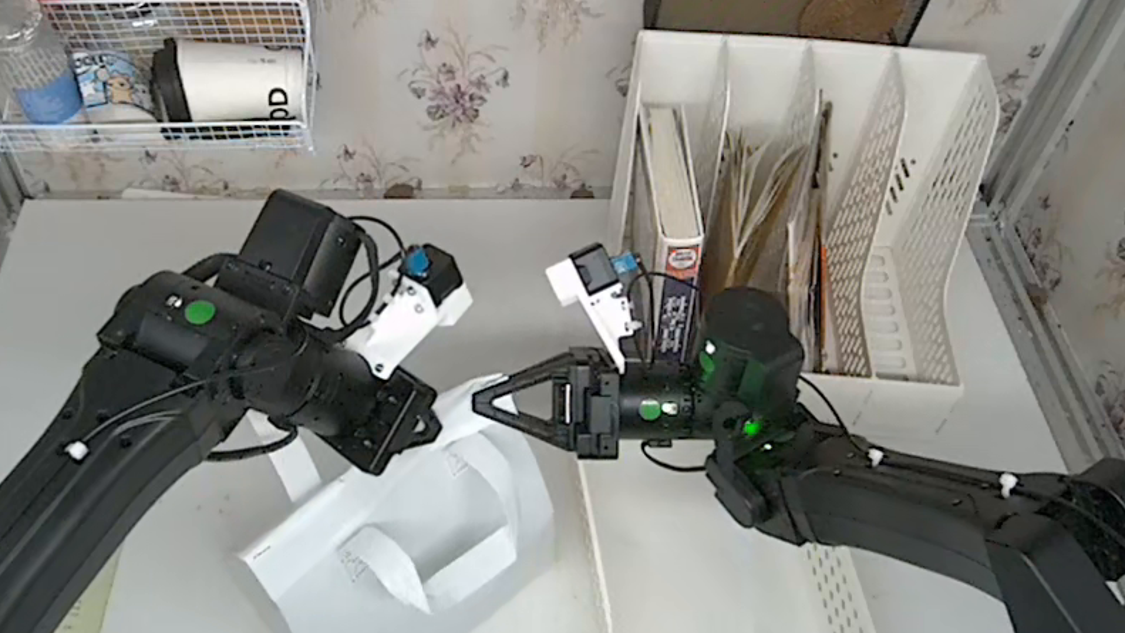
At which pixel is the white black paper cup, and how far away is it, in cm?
(189, 81), 92.8 cm
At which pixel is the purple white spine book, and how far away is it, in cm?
(670, 167), 90.8 cm
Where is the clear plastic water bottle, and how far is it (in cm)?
(33, 63), 93.2 cm
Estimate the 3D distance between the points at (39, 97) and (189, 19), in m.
0.15
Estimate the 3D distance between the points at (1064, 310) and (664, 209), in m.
0.60
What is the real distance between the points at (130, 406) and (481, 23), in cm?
72.2
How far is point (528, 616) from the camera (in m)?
0.90
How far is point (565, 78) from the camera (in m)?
1.15
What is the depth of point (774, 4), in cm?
98.2
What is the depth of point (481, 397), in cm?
74.8
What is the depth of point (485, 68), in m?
1.15
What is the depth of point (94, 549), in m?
0.48
